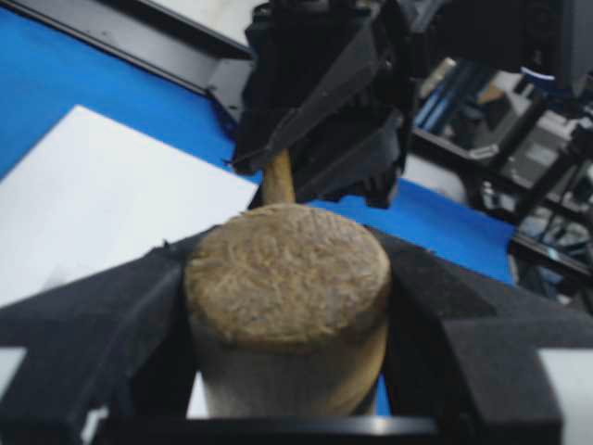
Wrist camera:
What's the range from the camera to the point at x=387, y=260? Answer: 12.6 cm.
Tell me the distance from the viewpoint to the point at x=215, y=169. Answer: 53.0 cm.
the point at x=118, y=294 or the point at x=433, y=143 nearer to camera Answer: The point at x=118, y=294.
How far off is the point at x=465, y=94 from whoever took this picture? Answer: 172.9 cm.
